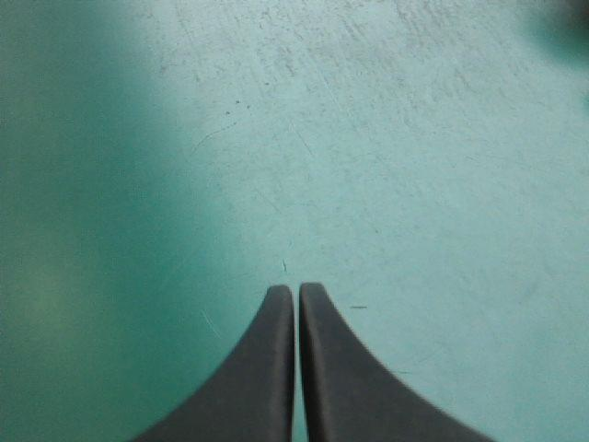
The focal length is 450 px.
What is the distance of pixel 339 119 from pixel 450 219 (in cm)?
11.4

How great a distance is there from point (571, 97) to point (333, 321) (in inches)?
13.44

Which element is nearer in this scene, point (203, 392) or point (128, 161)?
point (203, 392)

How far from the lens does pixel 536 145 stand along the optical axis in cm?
32.4

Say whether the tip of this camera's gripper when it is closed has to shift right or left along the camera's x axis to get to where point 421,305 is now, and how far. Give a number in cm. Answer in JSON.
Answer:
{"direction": "right", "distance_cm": 7.4}

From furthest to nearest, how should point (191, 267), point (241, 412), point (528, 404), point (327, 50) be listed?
point (327, 50) → point (191, 267) → point (528, 404) → point (241, 412)

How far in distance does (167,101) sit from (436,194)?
0.725ft

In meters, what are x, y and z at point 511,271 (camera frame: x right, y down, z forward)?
(0.131, 0.044, 0.273)

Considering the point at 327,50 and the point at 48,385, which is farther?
the point at 327,50

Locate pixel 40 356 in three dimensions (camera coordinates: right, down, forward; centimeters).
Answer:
(-14.3, 9.1, 26.2)

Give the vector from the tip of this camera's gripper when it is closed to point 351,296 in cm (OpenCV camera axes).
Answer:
(3.4, 2.7, 15.0)

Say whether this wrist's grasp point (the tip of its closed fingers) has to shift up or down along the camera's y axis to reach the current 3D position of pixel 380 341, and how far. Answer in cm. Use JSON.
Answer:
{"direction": "down", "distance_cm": 4.8}

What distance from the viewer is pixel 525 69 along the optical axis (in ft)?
1.21

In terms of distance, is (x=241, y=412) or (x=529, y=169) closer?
(x=241, y=412)

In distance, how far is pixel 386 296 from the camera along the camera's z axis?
26.9 centimetres

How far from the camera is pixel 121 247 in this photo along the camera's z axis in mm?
298

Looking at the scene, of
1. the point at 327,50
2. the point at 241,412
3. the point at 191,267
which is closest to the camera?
the point at 241,412

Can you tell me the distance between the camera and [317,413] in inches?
2.71

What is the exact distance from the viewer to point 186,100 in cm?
37.0

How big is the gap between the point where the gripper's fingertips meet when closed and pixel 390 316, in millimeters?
157

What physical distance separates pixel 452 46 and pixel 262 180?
20.6cm

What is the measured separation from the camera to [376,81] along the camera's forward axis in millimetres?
370

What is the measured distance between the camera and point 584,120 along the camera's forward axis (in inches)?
13.19

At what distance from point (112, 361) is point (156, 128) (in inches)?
6.90

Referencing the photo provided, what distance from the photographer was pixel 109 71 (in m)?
0.39

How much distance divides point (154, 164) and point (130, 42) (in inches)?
5.81

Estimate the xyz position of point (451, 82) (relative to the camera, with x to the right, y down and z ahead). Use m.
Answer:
(0.127, -0.092, 0.364)
